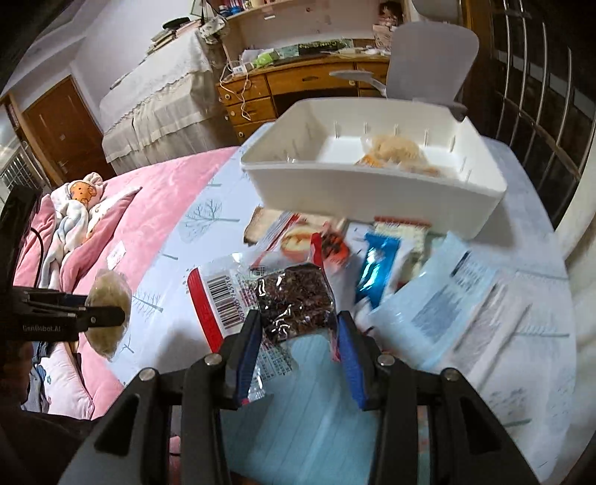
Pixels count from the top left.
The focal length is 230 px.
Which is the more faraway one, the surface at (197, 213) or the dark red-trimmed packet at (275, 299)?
surface at (197, 213)
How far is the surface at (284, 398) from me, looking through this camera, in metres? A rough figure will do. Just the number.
0.19
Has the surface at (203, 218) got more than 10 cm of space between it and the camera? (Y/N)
Y
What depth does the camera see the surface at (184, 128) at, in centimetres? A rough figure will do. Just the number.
125
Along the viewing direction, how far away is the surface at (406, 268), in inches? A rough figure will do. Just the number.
9
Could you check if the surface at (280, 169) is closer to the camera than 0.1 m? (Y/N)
N
